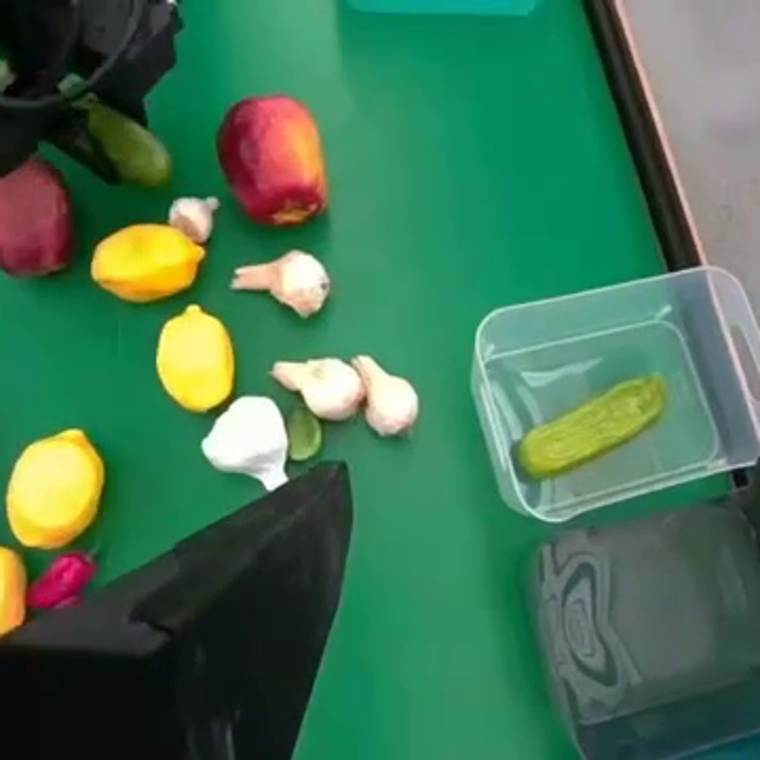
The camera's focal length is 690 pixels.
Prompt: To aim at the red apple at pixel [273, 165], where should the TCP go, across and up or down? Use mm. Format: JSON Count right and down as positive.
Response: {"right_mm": -149, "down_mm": -28}

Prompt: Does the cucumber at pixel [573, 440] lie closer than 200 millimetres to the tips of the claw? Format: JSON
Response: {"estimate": false}

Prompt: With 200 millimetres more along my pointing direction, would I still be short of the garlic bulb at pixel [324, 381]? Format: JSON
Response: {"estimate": true}

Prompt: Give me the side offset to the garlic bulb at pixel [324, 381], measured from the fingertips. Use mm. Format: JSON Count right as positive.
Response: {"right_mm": -113}

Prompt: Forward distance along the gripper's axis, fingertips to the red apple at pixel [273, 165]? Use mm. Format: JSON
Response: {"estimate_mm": 397}

